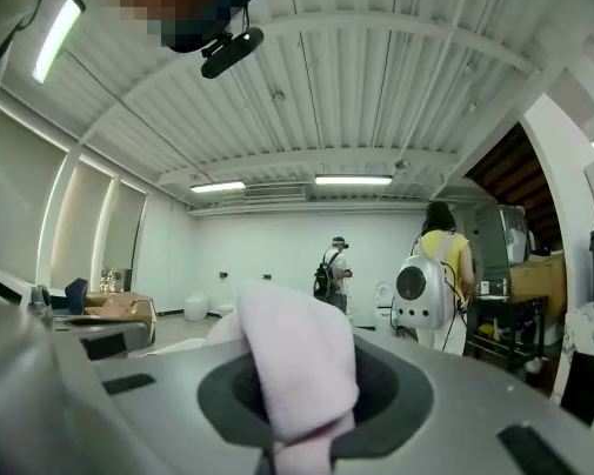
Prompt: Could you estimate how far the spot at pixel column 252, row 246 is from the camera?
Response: 14 feet or so.

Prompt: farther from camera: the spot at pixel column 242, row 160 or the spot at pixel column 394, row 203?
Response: The spot at pixel column 394, row 203 is the farther one.

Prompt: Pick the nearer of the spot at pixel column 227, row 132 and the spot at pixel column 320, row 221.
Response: The spot at pixel column 227, row 132 is closer to the camera.

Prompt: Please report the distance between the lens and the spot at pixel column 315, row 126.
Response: Maybe 7 feet.

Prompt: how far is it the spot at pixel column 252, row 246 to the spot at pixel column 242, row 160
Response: Looks like 7 feet.

